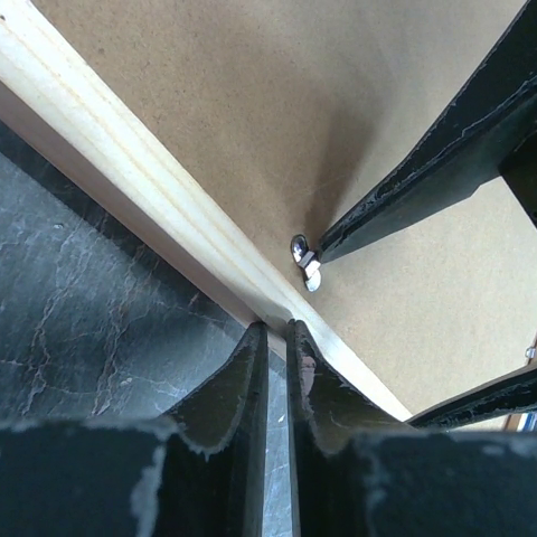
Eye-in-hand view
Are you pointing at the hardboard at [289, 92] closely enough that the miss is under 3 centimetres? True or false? False
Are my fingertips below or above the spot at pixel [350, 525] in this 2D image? Above
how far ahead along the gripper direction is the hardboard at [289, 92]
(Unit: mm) Approx. 51 millimetres
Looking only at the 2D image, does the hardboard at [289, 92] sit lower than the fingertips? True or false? False
